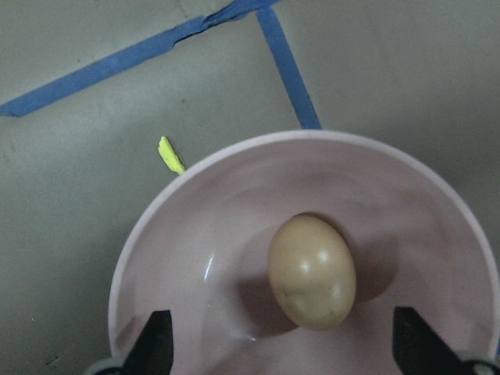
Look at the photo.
the egg near (311, 273) measured width: 42 millimetres
measured distance the pink bowl near (191, 261) to the tiny yellow scrap near (166, 150): 61 millimetres
